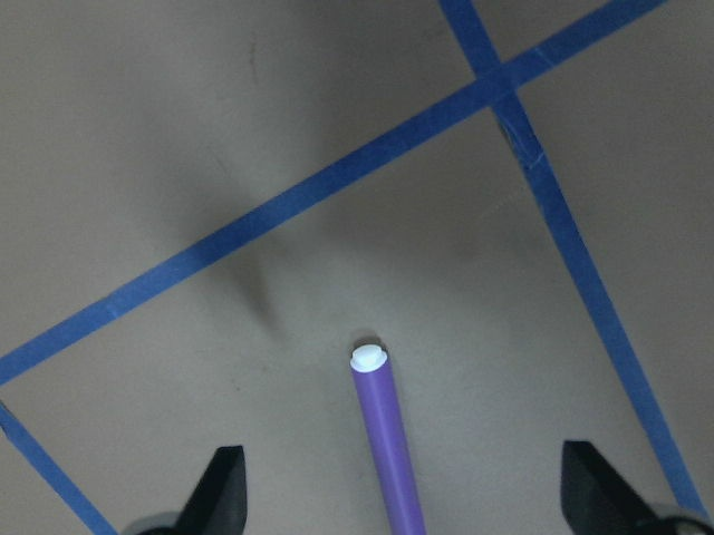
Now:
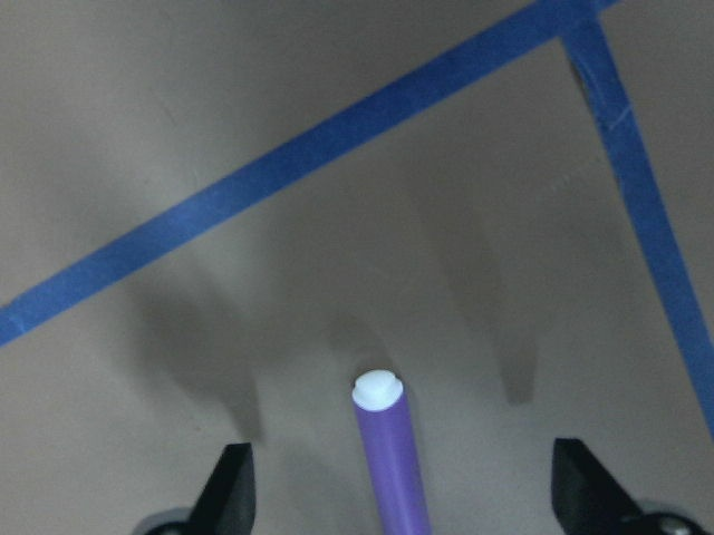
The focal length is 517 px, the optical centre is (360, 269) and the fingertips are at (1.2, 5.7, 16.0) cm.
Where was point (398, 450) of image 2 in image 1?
[384, 403]
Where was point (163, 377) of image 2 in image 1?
[214, 351]
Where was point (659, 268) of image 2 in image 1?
[576, 267]
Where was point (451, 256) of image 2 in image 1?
[420, 259]
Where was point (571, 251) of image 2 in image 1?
[508, 254]
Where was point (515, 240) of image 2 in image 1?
[467, 246]
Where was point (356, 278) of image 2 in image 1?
[352, 275]
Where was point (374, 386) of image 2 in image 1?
[366, 355]
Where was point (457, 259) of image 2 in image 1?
[425, 261]
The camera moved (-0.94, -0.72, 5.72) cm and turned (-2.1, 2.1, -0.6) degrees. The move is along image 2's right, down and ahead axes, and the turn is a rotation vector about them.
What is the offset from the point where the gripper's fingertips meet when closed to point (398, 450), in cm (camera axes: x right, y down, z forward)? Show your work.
Match in image 1: (384, 403)
Lens distortion: small
With the camera's turn undone = (384, 403) rotated by (2.1, -2.1, 0.6) degrees = (364, 383)
Shift in y = 383 - 450 = -67 px
Pixels from centre = 383 - 269 = 114 px
Depth = (focal length * move down - pixels from centre * move ahead) / shift = (517 * (-0.72) - 114 * 5.72) / (-67) = (-372.24 - 652.08) / (-67) = -1024.32 / (-67) = 15.3 cm
Right of the camera = (x - centre x) * depth / focal length = (398 - 360) * 15.3 / 517 = 1.1 cm
Down from the camera = (y - centre y) * depth / focal length = (450 - 269) * 15.3 / 517 = 5.4 cm
Offset = (right, down, depth) - fingertips = (1.1, 5.4, 15.3) - (1.2, 5.7, 16.0) = (-0.1, -0.3, -0.7) cm
Between the fingers? yes
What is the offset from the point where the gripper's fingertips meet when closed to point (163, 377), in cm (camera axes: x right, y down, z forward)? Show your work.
Match in image 1: (214, 351)
Lens distortion: small
With the camera's turn undone = (214, 351) rotated by (2.1, -2.1, 0.6) degrees = (193, 331)
Shift in y = 331 - 377 = -46 px
Pixels from centre = 331 - 269 = 62 px
Depth = (focal length * move down - pixels from centre * move ahead) / shift = (517 * (-0.72) - 62 * 5.72) / (-46) = (-372.24 - 354.64) / (-46) = -726.88 / (-46) = 15.8 cm
Right of the camera = (x - centre x) * depth / focal length = (163 - 360) * 15.8 / 517 = -6.0 cm
Down from the camera = (y - centre y) * depth / focal length = (377 - 269) * 15.8 / 517 = 3.3 cm
Offset = (right, down, depth) - fingertips = (-6.0, 3.3, 15.8) - (1.2, 5.7, 16.0) = (-7.2, -2.4, -0.2) cm
Between the fingers? no
